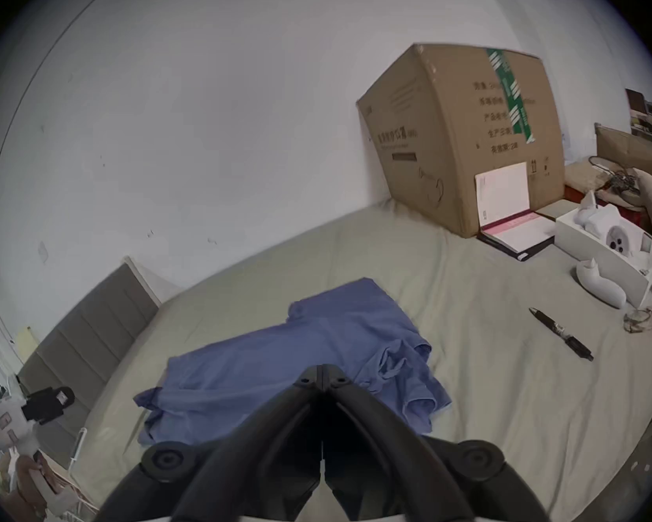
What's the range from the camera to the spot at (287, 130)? I'd say 89.5 cm.
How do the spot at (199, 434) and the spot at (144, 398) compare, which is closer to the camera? That's the spot at (199, 434).
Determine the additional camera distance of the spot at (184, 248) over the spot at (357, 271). The spot at (184, 248) sits 47.9 cm further back.
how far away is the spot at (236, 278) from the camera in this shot Roughly 91.1 cm.
